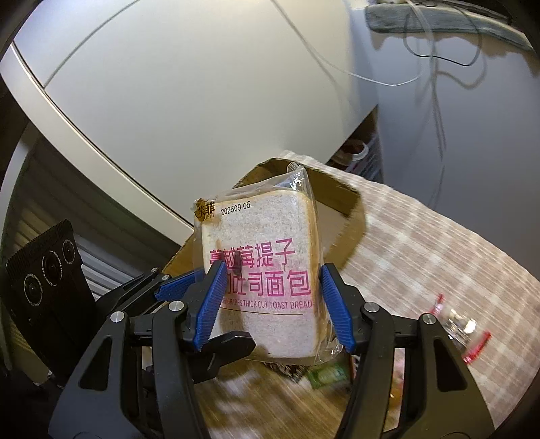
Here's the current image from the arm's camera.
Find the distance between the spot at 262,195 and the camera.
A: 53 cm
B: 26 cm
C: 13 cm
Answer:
C
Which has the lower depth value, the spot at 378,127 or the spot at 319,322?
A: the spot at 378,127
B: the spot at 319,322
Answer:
B
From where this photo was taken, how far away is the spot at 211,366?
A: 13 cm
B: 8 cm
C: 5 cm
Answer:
B
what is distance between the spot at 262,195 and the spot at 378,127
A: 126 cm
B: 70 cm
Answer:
B
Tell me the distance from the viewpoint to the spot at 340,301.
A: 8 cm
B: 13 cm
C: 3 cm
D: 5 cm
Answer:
A
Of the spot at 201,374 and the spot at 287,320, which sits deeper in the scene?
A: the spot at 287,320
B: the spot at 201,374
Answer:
A
